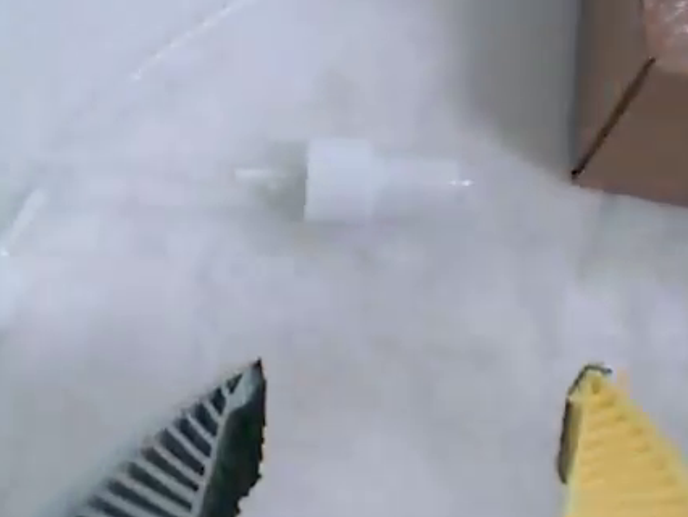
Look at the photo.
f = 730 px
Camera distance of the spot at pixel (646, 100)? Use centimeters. The depth is 18.4 centimeters.
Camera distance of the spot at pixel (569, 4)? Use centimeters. The depth is 23.7 centimeters.
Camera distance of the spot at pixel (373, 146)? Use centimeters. The depth is 21.0 centimeters.
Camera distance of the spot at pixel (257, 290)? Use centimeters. The depth is 19.3 centimeters.
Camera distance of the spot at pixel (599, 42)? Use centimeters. The depth is 21.0 centimeters.
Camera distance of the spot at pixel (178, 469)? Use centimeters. The depth is 10.0 centimeters.
